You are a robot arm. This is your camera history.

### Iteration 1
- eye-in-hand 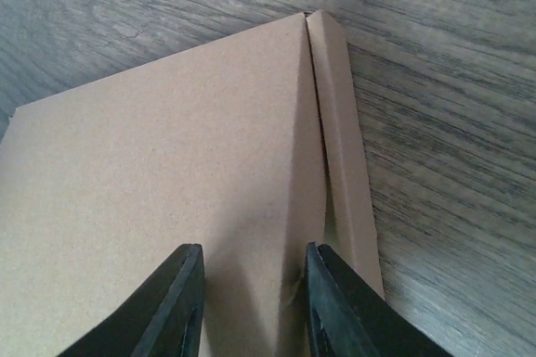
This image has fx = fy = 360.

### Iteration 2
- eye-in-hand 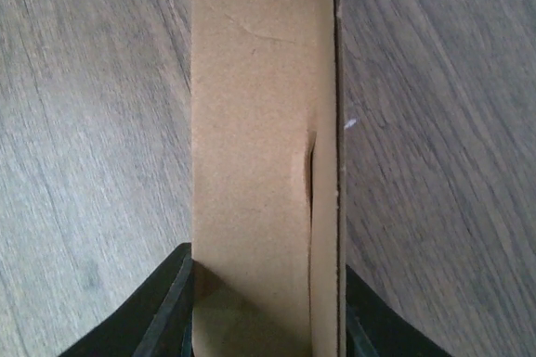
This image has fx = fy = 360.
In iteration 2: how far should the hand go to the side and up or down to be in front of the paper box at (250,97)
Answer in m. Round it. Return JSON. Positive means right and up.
{"right_m": 0.00, "up_m": 0.04}
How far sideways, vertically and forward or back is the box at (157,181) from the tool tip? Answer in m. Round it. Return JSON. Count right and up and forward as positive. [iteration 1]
{"right_m": -0.03, "up_m": 0.00, "forward_m": 0.04}
